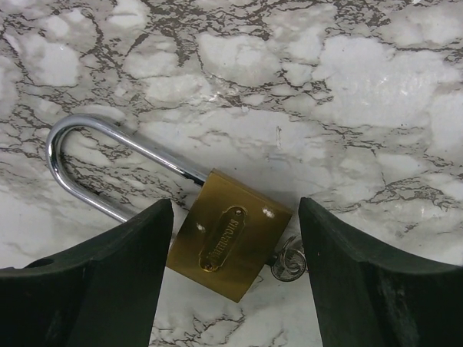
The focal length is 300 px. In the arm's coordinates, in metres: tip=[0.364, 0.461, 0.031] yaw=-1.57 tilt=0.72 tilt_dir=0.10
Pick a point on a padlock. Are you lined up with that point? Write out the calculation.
Padlock: at (234, 226)
Going straight down, the gripper lands at: (235, 206)
Offset right in the picture ~ 0.000 m
Offset up in the picture ~ -0.008 m
Picture right, in the arm's axes = (cos(yaw), sin(yaw)) = (cos(-1.57), sin(-1.57)) = (0.001, -1.000)
Picture up, in the arm's axes = (-sin(yaw), cos(yaw)) = (1.000, 0.001)
Move = offset right * picture right + offset up * picture up = 0.000 * (0.001, -1.000) + (-0.008) * (1.000, 0.001) = (-0.008, 0.000) m
Target = tip + move = (0.364, 0.461) + (-0.008, 0.000) = (0.356, 0.461) m
Distance to move = sqrt((-0.008)**2 + 0.000**2) = 0.008 m
Lined up (within 0.02 m)? 0.008 < 0.02, so yes
